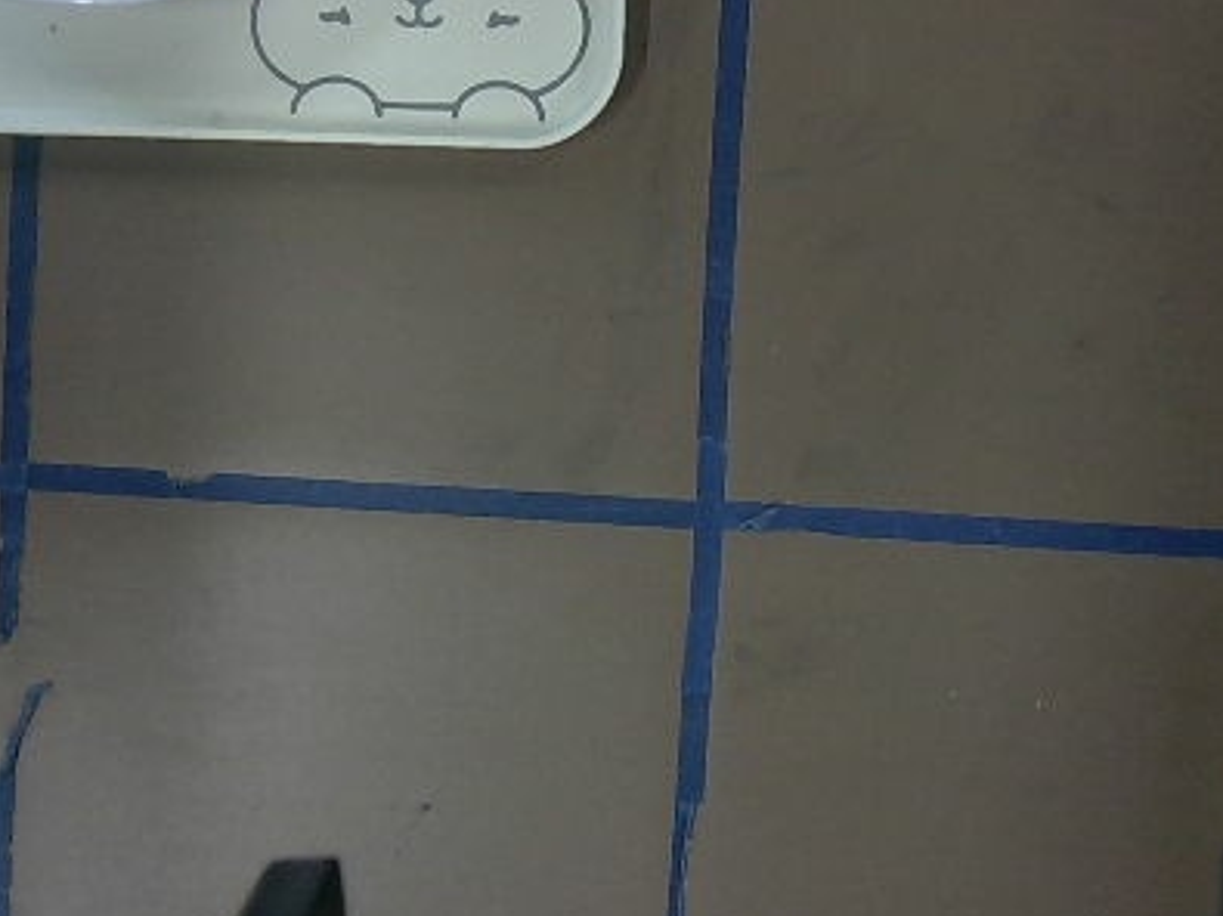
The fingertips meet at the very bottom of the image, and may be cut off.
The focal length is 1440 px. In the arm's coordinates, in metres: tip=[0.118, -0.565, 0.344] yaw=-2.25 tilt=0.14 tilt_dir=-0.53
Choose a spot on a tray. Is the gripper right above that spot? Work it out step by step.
Tray: at (453, 7)
Going straight down, the gripper lands at: (731, 559)
Offset right in the picture ≈ -0.091 m
Offset up in the picture ≈ 0.192 m
Picture right, in the arm's axes = (cos(yaw), sin(yaw)) = (cos(-2.25), sin(-2.25)) = (-0.628, -0.778)
Picture up, in the arm's axes = (-sin(yaw), cos(yaw)) = (0.778, -0.628)
Move = offset right × picture right + offset up × picture up = -0.091 × (-0.628, -0.778) + 0.192 × (0.778, -0.628) = (0.207, -0.050) m
New position = tip + move = (0.118, -0.565) + (0.207, -0.050) = (0.325, -0.615) m
Distance to move = √(0.207² + (-0.050)²) = 0.213 m
Lined up (within 0.02 m)? 0.213 ≥ 0.02, so no
